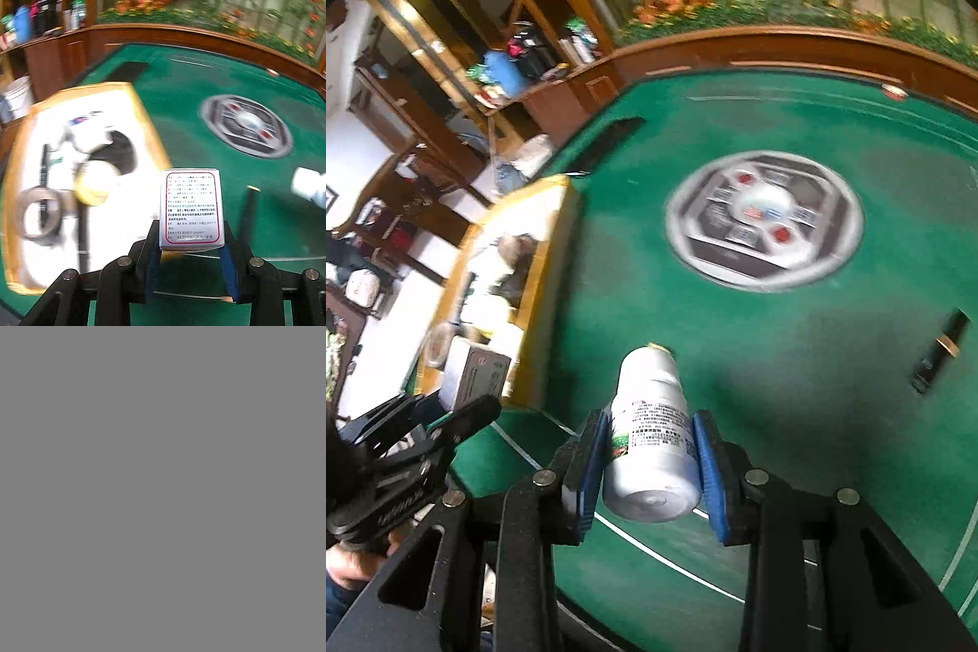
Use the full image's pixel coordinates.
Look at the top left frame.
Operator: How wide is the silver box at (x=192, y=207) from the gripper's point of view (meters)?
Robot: I'd estimate 0.033 meters.
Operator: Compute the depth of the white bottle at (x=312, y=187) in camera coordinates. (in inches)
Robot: It's roughly 5.9 inches from the lens.
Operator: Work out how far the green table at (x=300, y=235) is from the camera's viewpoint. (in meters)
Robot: Close to 0.217 meters.
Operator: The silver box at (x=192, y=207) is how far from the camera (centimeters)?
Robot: It's about 9.8 centimeters away.
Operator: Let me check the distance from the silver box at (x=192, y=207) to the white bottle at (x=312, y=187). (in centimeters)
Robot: Estimated: 12.5 centimeters.
